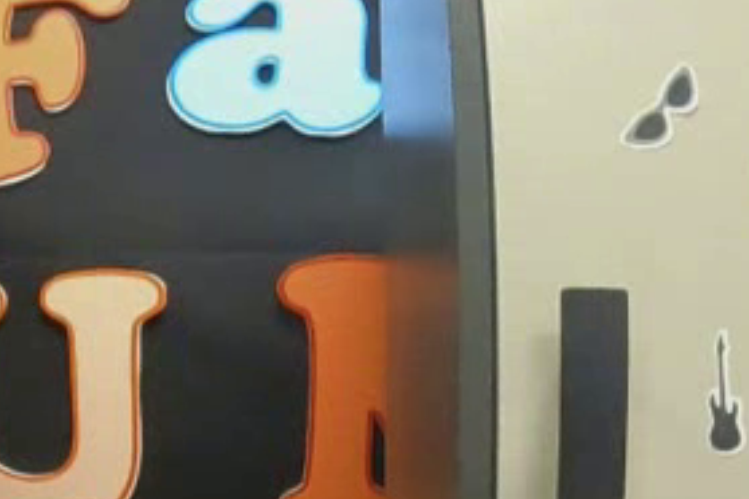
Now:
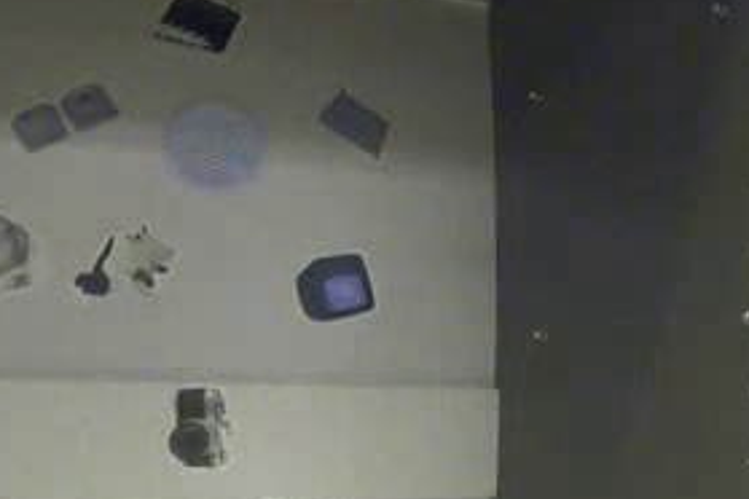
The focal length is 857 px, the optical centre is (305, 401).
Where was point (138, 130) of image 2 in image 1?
hidden
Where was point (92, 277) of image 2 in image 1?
hidden
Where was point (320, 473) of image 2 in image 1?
hidden
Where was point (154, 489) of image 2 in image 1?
hidden
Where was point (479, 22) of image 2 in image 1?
out of view
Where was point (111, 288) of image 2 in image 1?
hidden
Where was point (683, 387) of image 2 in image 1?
out of view
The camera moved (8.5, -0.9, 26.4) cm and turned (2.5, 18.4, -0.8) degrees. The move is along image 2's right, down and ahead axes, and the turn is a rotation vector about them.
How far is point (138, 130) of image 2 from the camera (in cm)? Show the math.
Same point in image 1: hidden, so can't triangulate
Estimated depth ≈ 45.9 cm
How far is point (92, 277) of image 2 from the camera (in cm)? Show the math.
Same point in image 1: hidden, so can't triangulate
Estimated depth ≈ 44.6 cm
